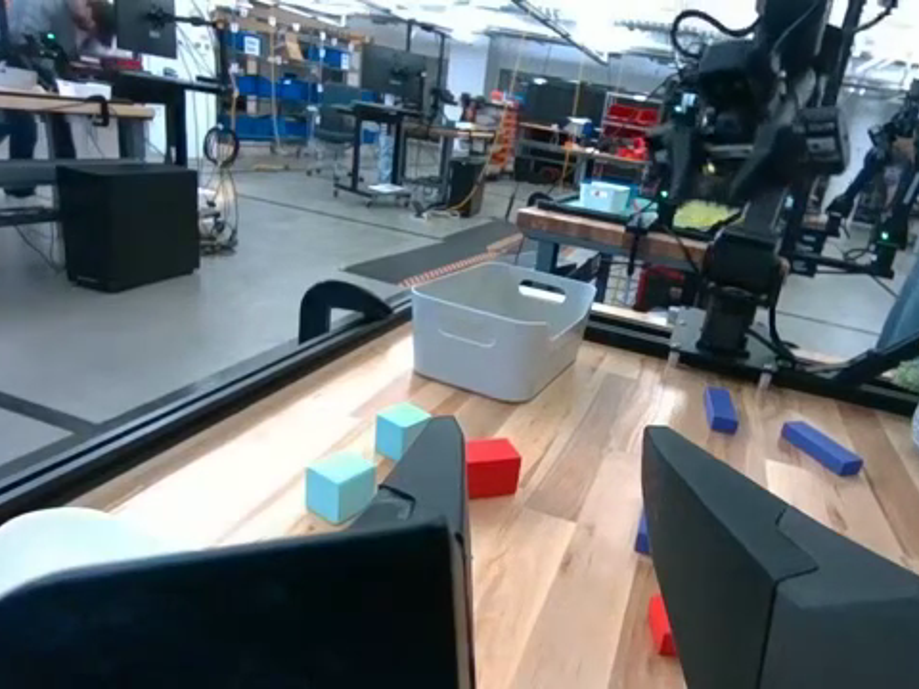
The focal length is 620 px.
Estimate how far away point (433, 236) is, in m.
4.626
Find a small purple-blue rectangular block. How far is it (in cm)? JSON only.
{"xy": [837, 458], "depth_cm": 54.0}
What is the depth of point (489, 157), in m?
4.512
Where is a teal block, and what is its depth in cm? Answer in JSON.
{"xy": [339, 475], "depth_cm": 36.8}
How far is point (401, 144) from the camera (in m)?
4.705
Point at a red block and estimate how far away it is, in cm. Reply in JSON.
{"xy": [493, 458], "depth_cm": 41.6}
